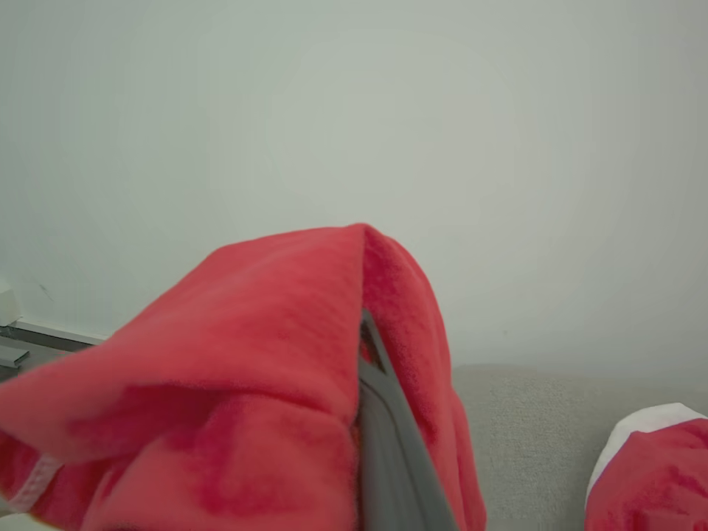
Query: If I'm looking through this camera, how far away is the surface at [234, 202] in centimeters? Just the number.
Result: 67.5
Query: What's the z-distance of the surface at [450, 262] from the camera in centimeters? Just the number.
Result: 65.1
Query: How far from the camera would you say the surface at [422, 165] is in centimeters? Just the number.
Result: 60.1
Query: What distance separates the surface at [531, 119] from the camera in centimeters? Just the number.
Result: 55.2
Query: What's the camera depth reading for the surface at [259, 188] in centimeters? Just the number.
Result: 65.8
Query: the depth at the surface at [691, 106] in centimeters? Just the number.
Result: 50.9
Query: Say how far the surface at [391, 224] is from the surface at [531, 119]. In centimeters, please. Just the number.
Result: 26.4
